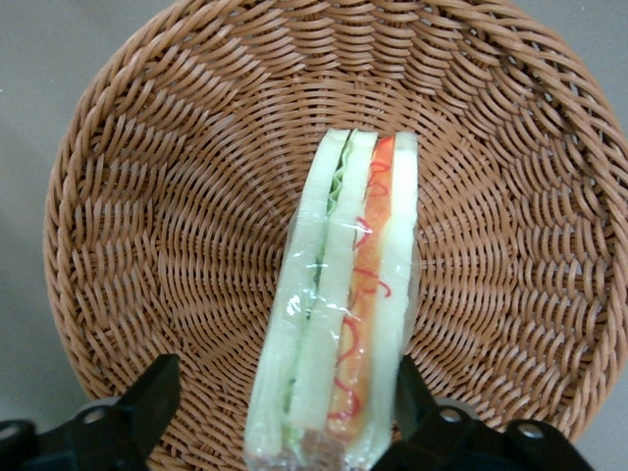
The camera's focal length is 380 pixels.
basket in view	Yes
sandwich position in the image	<342, 323>
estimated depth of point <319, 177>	17.5 cm
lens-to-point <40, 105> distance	23.4 cm
